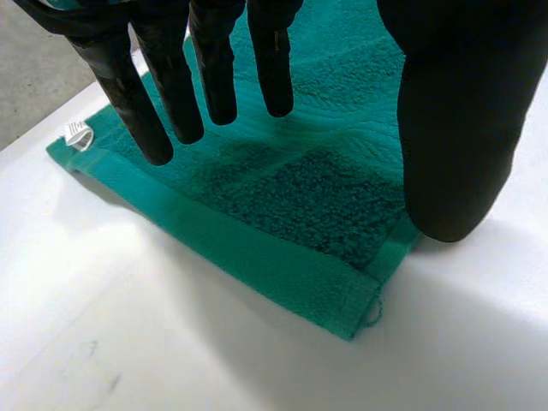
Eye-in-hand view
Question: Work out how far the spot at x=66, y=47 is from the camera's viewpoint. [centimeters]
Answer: around 55.0 cm

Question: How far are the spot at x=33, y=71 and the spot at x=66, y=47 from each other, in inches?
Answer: around 2.5 in

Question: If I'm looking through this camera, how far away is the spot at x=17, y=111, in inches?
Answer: around 20.7 in

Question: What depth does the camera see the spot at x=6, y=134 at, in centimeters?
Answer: around 52.4 cm

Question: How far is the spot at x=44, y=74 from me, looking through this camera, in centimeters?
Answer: around 54.1 cm

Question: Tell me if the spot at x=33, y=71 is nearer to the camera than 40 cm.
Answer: no

